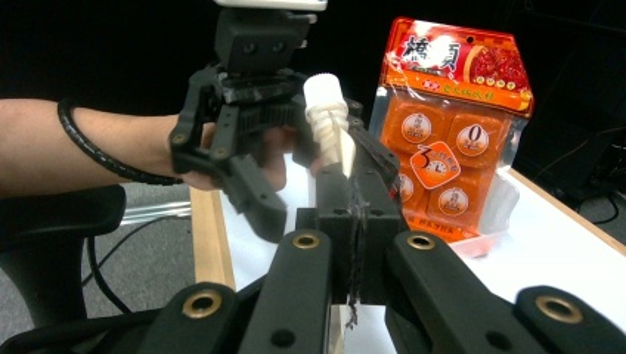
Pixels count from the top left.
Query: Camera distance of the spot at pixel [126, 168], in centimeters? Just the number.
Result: 30.2
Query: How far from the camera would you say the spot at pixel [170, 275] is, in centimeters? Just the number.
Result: 112.5
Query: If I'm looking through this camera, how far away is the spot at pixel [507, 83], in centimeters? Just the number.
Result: 37.6
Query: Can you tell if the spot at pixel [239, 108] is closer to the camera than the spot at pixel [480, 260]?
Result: Yep.
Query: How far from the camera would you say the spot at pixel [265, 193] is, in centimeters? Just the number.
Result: 14.3
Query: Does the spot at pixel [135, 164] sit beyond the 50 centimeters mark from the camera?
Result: Nope.
